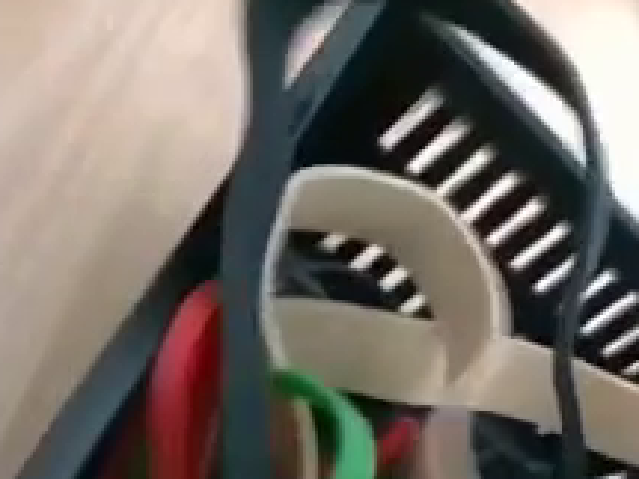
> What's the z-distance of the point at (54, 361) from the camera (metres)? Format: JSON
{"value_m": 0.154}
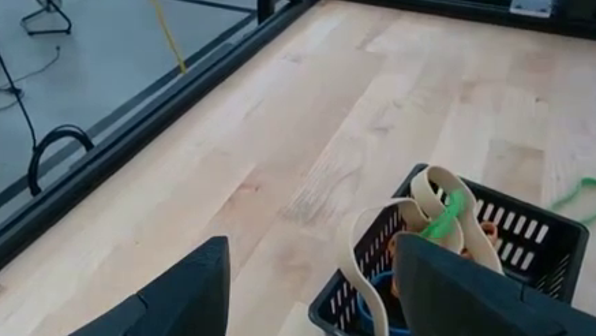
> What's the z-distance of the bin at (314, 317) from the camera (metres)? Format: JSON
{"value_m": 0.223}
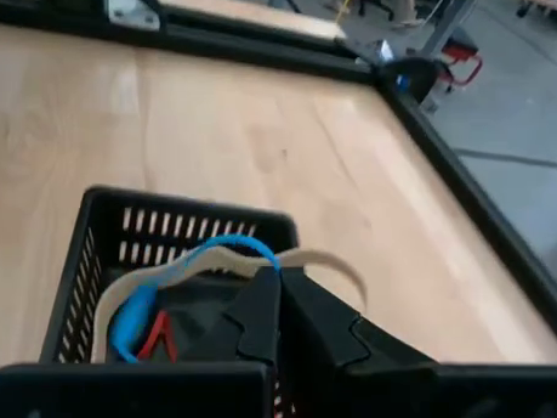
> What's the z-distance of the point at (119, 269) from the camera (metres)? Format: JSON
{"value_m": 0.215}
